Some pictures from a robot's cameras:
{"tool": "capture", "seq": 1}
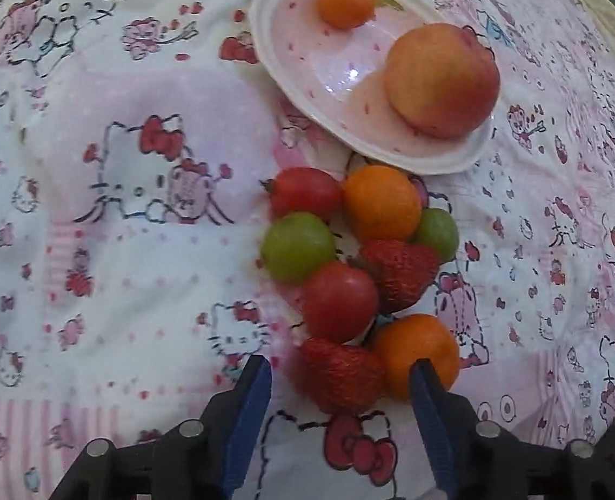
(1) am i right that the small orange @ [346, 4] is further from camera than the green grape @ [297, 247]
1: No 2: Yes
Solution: 2
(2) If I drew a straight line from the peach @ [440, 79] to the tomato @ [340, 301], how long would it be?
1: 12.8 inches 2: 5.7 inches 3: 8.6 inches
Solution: 2
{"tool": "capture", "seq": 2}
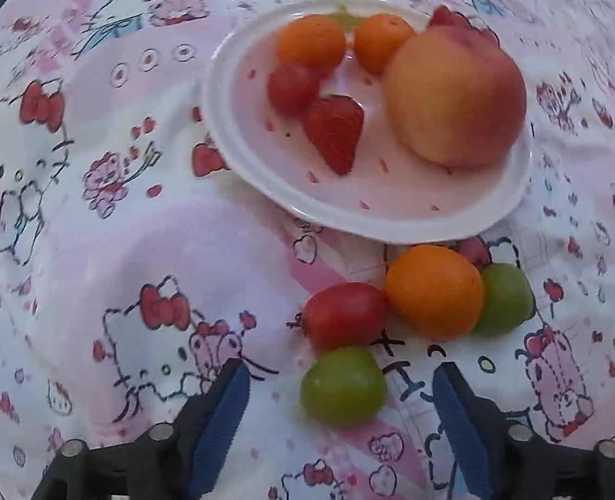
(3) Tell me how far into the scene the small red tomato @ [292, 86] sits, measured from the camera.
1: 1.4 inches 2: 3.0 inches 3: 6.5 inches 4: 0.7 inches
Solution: 3
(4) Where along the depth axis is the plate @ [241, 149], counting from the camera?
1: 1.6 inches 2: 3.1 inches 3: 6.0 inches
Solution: 3
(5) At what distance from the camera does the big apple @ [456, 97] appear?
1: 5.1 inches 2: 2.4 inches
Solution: 1
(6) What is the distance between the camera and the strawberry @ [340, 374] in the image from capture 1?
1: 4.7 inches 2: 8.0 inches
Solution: 1
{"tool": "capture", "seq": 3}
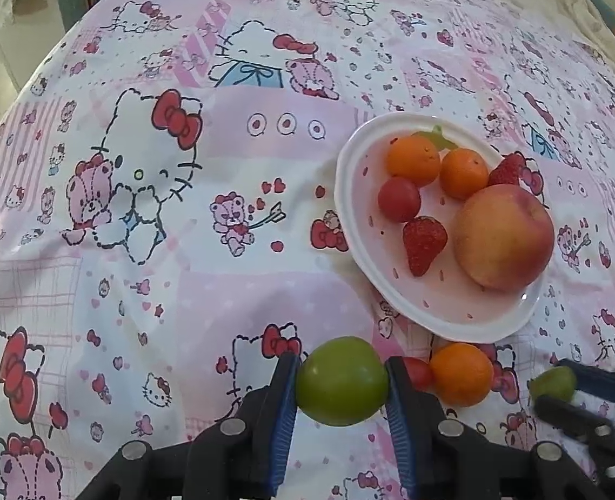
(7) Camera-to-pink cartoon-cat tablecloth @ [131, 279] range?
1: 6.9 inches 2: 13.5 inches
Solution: 1
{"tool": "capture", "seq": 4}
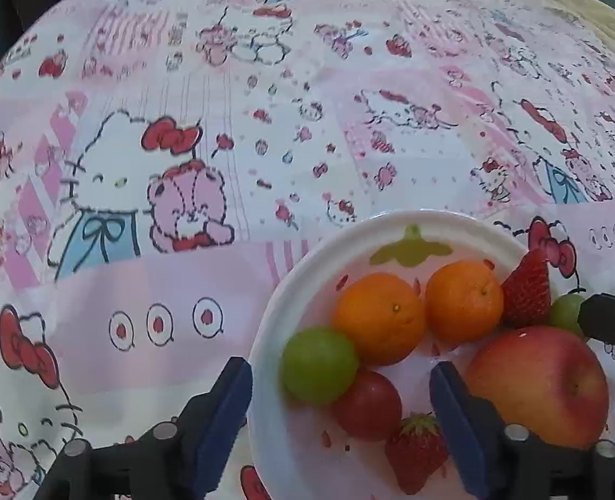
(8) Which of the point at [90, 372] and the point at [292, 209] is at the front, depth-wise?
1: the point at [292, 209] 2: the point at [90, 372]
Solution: 2
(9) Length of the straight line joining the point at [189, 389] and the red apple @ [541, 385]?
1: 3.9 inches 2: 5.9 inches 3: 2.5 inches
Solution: 2
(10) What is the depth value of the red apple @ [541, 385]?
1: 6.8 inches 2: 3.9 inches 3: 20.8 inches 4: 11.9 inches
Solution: 2
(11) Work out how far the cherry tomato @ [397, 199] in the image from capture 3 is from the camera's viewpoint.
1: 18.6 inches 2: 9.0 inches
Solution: 2
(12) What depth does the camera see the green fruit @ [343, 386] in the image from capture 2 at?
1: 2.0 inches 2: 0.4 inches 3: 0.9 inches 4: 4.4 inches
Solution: 4
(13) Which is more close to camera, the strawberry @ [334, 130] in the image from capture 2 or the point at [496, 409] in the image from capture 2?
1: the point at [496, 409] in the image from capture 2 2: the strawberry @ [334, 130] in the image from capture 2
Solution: 1
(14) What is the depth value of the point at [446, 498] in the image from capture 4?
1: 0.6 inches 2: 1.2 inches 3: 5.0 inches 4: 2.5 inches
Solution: 3
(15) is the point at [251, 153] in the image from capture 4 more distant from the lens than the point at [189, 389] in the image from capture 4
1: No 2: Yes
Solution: 2
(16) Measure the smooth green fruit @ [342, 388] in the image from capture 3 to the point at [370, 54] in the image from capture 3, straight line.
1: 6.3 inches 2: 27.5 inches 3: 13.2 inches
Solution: 3
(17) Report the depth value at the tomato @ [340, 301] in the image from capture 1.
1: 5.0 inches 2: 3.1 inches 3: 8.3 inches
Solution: 1
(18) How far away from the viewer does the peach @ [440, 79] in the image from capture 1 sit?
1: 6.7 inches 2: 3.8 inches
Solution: 1
